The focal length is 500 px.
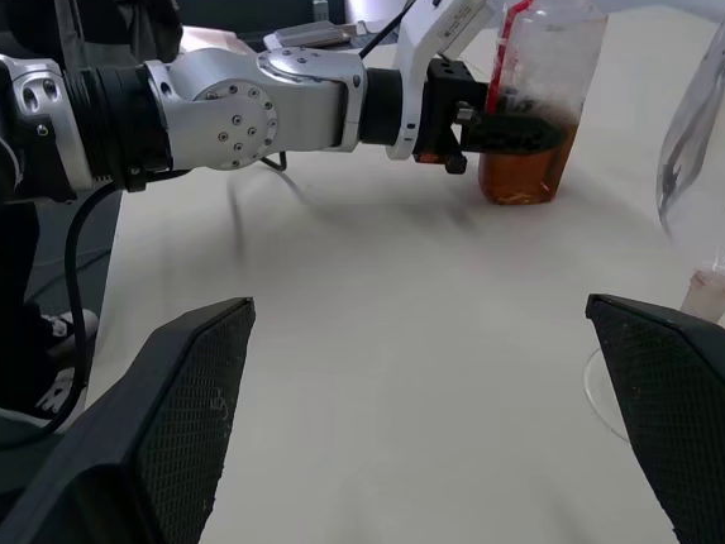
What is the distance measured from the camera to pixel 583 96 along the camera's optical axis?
0.32 m

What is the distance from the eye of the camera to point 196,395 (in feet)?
0.24

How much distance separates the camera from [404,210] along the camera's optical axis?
365mm

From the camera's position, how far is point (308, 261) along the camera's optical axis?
327 millimetres

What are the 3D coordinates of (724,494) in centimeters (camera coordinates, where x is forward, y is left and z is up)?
(6.4, -4.8, -2.9)

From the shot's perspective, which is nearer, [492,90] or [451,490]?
[451,490]

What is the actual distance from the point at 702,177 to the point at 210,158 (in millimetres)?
238

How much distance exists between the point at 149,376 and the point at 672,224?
0.574 feet

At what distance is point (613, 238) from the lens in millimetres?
329

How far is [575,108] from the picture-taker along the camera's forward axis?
0.33 m

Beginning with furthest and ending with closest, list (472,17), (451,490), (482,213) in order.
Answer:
(482,213), (472,17), (451,490)

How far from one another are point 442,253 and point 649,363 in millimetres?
247

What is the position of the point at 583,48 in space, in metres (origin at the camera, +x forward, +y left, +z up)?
(0.298, -0.137, 0.138)

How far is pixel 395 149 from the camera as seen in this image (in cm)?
31.9

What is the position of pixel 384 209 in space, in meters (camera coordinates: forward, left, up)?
(0.368, -0.016, 0.047)

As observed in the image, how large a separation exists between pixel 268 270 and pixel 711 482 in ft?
0.92

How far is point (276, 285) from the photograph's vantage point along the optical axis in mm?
312

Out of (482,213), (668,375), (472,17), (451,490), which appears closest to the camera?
(668,375)

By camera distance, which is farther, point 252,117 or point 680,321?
point 252,117

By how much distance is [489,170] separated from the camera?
0.35m

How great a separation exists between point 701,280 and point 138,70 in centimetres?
28.8

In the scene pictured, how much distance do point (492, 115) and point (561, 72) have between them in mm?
49
